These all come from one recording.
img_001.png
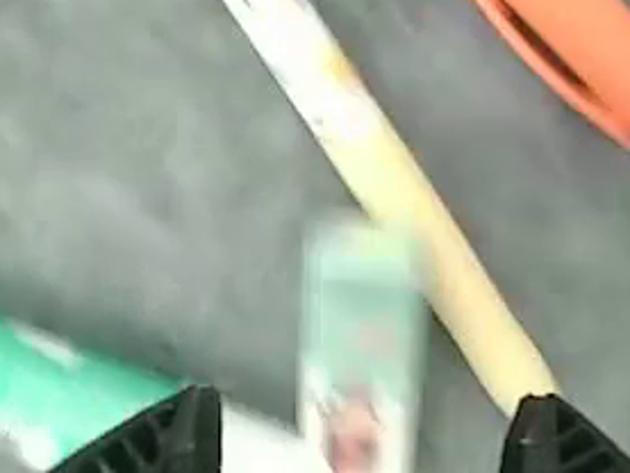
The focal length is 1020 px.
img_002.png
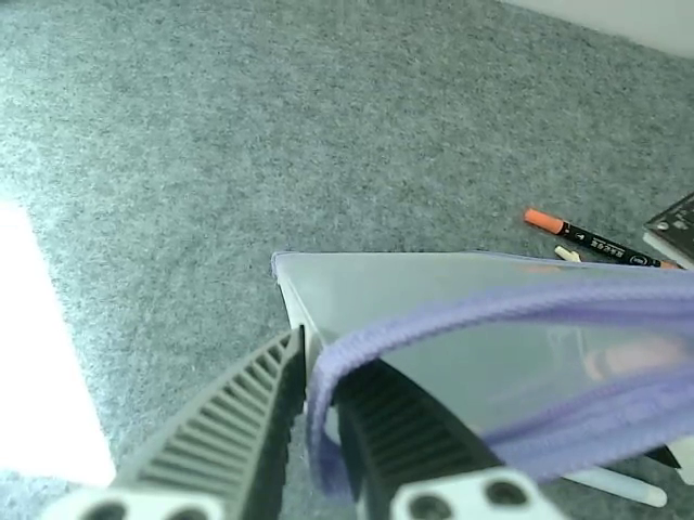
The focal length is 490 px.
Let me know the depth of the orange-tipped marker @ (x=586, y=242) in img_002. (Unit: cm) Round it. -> 35cm.
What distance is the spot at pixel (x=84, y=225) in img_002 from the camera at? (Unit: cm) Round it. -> 29cm.
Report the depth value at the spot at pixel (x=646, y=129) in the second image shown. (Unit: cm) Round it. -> 41cm.
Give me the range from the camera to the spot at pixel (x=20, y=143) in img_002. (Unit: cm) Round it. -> 30cm.
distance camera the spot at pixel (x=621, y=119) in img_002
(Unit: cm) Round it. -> 41cm.
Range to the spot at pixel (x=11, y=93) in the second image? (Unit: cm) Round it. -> 31cm.
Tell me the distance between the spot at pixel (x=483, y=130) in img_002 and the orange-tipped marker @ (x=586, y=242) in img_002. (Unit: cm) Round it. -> 11cm.
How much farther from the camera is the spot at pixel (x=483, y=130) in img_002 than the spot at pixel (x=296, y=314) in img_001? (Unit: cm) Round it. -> 20cm.
